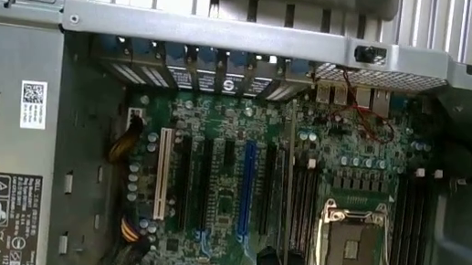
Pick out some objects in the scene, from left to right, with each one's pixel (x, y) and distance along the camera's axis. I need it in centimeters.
1. blue plastic part: [109, 43]; 22.8 cm
2. blue plastic part: [141, 46]; 22.6 cm
3. blue plastic part: [175, 51]; 22.8 cm
4. blue plastic part: [206, 55]; 23.0 cm
5. blue plastic part: [237, 58]; 23.5 cm
6. blue plastic part: [251, 149]; 35.1 cm
7. blue plastic part: [297, 66]; 24.1 cm
8. blue plastic part: [396, 102]; 36.8 cm

